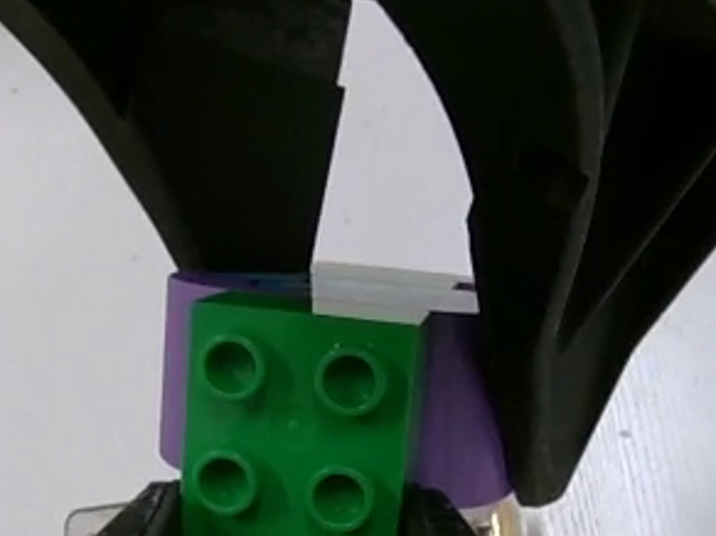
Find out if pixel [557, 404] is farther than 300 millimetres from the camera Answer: No.
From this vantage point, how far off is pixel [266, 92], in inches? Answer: 7.3 inches from the camera.
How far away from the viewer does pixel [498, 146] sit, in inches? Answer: 4.6 inches.
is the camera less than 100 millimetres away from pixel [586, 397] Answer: No.
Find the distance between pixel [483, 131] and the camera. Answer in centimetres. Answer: 11.6 centimetres or so.
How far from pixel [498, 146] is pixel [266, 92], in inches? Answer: It's about 3.0 inches.
